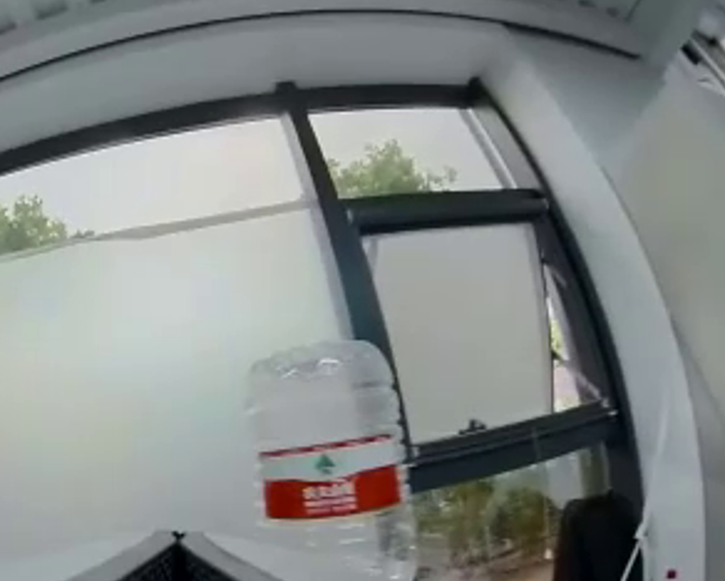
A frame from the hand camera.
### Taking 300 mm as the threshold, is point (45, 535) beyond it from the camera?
Yes

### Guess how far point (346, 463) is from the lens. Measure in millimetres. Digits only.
486

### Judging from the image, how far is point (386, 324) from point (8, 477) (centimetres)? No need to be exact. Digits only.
131

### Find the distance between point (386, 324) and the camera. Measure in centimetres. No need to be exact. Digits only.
124

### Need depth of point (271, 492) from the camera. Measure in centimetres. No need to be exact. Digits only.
49

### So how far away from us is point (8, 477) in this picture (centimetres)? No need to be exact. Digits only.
69

